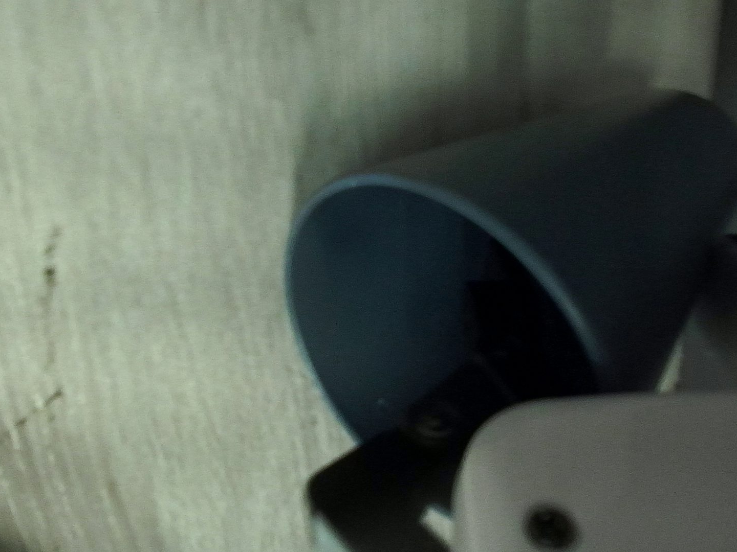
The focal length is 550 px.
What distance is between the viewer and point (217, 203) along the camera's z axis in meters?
0.14

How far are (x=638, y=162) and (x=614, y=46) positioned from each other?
0.407ft

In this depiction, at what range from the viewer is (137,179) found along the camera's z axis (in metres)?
0.13

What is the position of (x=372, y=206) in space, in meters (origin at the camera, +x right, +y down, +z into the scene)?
(0.001, -0.020, 0.158)

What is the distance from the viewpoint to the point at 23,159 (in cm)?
11.6

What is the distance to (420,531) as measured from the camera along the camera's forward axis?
0.09 meters

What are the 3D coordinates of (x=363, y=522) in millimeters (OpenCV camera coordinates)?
(-1, 41, 92)

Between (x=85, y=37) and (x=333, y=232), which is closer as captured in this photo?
(x=85, y=37)

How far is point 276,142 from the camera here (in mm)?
148

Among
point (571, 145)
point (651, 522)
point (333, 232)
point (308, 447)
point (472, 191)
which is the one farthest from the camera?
point (308, 447)

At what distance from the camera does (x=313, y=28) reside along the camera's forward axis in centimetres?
14.7

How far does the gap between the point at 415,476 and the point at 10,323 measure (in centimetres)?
9.2

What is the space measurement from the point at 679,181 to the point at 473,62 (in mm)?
80

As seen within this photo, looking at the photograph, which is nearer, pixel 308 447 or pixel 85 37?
pixel 85 37

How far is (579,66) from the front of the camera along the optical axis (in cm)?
21.6

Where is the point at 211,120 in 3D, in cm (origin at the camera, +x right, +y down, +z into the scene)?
(-3.8, -3.8, 13.7)

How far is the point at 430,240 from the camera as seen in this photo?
172 millimetres

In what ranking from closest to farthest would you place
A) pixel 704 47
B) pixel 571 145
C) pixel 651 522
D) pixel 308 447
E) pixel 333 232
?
pixel 651 522 < pixel 571 145 < pixel 333 232 < pixel 308 447 < pixel 704 47

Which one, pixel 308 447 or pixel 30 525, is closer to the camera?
pixel 30 525

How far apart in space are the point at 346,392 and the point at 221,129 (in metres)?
0.08

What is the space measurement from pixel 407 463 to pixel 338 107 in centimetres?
10.1

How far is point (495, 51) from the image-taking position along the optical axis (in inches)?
7.38

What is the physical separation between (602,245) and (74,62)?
0.11 meters
